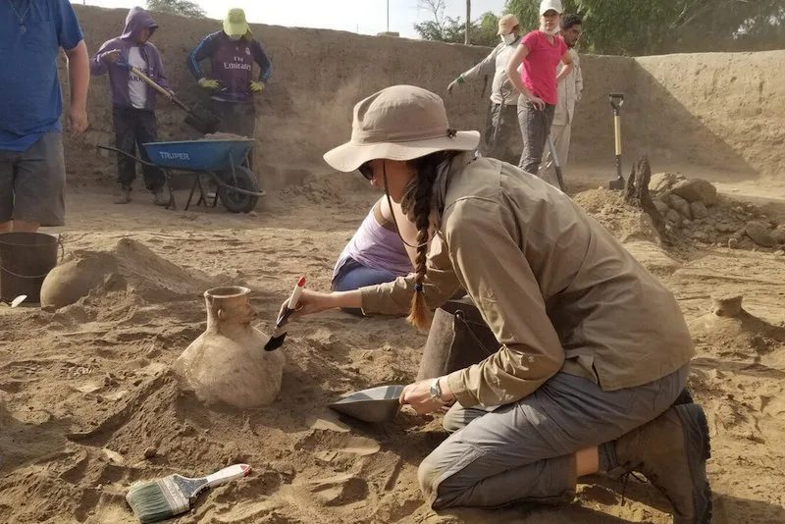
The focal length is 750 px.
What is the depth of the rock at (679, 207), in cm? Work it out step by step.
Edges: (669, 197), (690, 213)
Physical size ≈ 27.1 cm
Apparent size = √((690 − 669)² + (213 − 197)²) = 26 px
Distance = focal length × physical size / apparent size = 750 × 27.1 / 26 = 781.7 cm
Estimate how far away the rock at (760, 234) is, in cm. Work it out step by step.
Edges: (743, 228), (776, 241)
Physical size ≈ 33.1 cm
Apparent size = √((776 − 743)² + (241 − 228)²) = 35 px
Distance = focal length × physical size / apparent size = 750 × 33.1 / 35 = 709.3 cm
